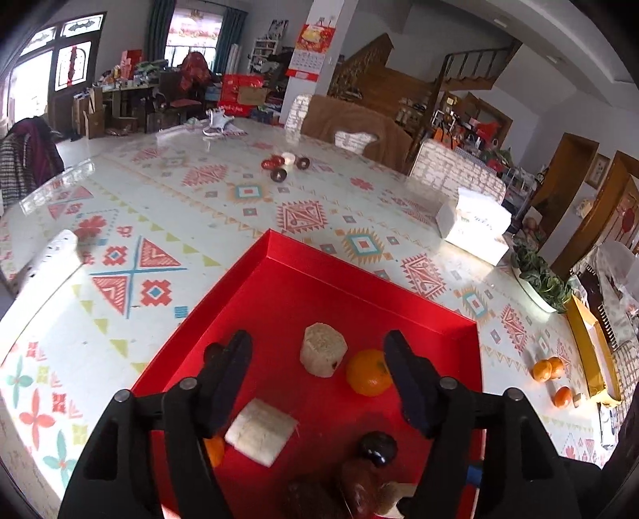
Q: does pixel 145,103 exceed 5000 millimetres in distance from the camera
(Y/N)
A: N
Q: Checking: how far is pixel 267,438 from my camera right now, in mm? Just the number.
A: 107
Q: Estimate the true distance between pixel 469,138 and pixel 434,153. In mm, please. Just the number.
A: 2395
